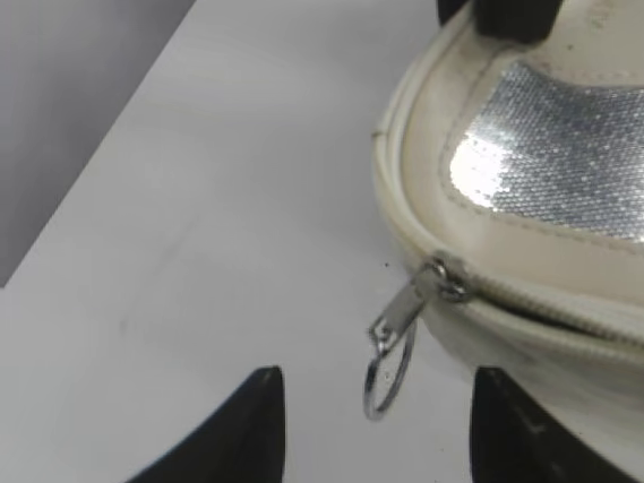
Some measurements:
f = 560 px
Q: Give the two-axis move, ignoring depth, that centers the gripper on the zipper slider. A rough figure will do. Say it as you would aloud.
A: right: one centimetre, then up: three centimetres
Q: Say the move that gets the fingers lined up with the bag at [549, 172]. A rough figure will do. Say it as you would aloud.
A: right: four centimetres, then up: five centimetres
